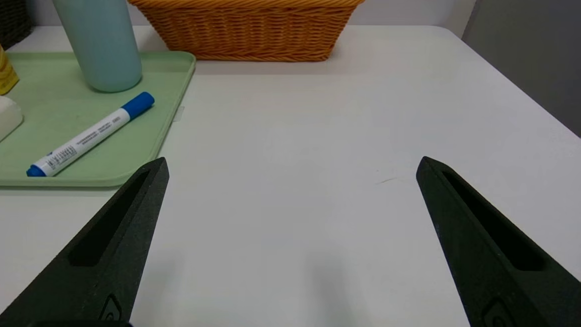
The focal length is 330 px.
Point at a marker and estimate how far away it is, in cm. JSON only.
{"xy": [91, 134], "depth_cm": 29.1}
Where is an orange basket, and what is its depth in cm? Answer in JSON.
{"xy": [245, 32], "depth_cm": 41.2}
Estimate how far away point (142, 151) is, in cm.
29.3
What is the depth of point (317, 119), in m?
0.334
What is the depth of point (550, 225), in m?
0.229
